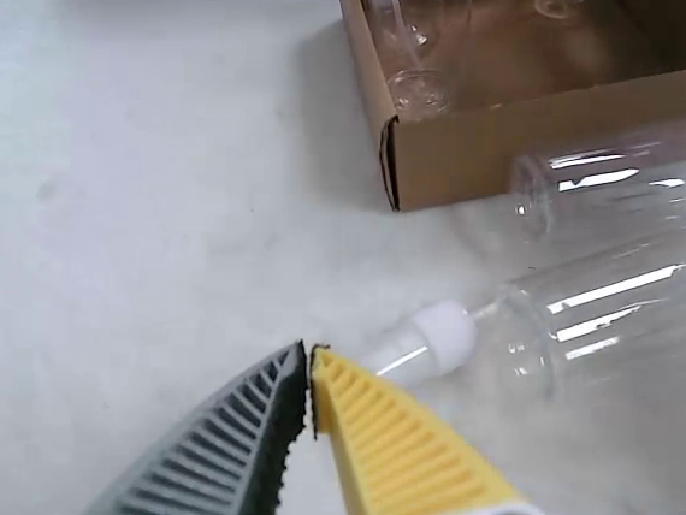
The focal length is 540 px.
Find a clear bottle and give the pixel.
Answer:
(593, 311)

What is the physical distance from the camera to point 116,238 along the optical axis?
0.963 ft

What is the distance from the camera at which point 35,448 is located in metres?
0.23

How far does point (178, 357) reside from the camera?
0.815ft

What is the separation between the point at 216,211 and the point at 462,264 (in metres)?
0.13

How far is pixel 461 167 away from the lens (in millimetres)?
259

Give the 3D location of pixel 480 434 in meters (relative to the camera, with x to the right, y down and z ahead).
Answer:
(0.054, 0.069, 0.212)

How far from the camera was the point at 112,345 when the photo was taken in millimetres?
257

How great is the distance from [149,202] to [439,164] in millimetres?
162

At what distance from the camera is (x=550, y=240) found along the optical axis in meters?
0.26

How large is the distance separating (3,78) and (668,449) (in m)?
0.46

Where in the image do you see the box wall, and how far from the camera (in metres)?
(496, 143), 0.254 metres

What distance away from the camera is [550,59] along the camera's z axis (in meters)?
0.35

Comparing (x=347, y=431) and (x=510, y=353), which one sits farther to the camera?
(x=510, y=353)

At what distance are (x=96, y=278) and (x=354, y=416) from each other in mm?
217

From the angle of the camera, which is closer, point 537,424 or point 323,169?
point 537,424

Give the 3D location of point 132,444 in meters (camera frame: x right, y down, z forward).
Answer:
(-0.088, 0.079, 0.230)

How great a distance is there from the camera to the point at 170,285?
0.27 meters

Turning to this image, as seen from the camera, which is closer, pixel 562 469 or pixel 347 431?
pixel 347 431
